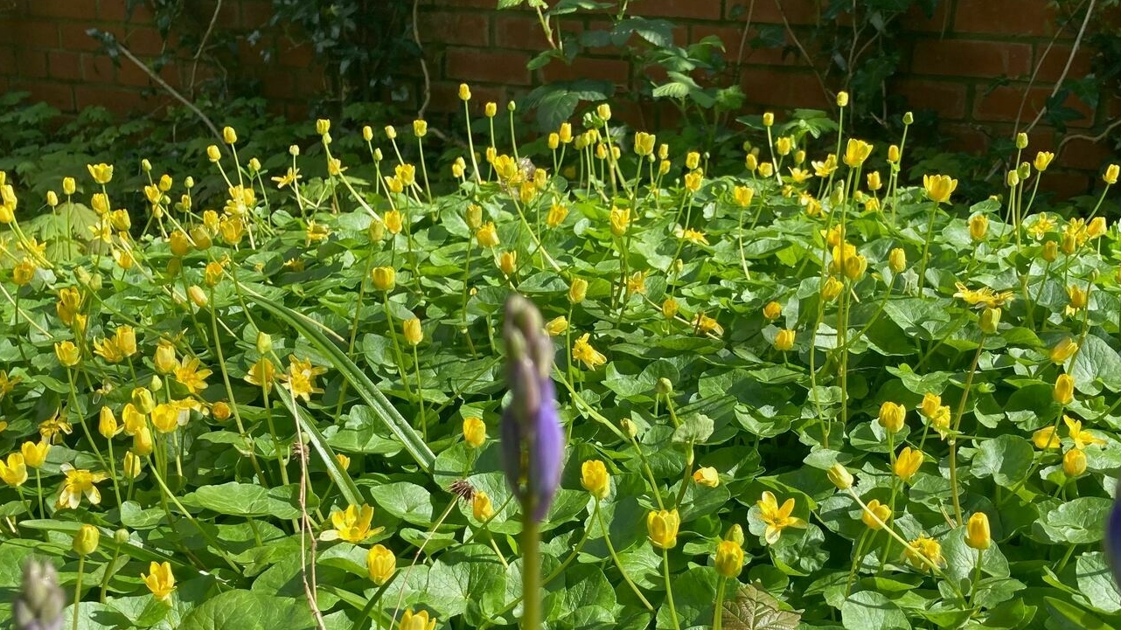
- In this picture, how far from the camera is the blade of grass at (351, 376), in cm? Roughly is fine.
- 74 cm.
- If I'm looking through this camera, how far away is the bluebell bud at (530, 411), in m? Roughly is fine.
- 0.34 m.
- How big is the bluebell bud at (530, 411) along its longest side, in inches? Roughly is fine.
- 2 in.
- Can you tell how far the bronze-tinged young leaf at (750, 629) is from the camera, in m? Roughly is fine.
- 0.62 m.
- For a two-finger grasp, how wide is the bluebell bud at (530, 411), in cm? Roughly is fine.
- 1 cm.
